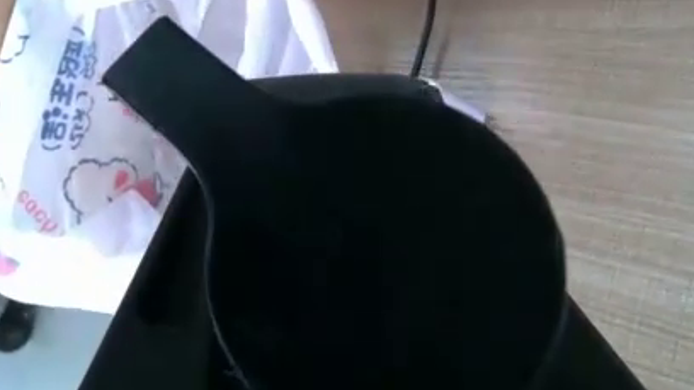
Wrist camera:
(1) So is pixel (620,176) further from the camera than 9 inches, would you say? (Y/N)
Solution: Y
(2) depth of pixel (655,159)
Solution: 11.5 inches
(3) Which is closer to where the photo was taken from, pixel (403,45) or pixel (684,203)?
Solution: pixel (684,203)
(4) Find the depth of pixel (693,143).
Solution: 11.2 inches
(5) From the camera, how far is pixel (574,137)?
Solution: 12.3 inches
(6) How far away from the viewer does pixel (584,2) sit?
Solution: 12.6 inches
